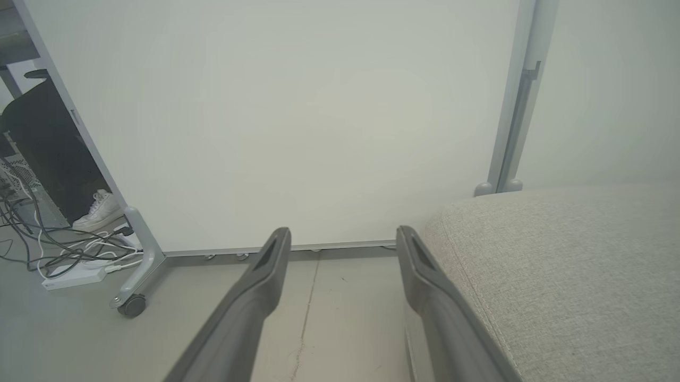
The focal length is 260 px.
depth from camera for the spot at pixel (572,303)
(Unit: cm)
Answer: approx. 20.6cm
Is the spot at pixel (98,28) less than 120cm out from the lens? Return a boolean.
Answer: true
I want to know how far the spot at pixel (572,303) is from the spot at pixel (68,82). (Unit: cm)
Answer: approx. 94.8cm
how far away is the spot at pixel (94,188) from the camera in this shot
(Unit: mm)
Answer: approx. 1168mm
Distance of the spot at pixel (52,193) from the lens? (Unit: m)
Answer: approx. 1.037m
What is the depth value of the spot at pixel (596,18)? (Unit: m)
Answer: approx. 0.474m
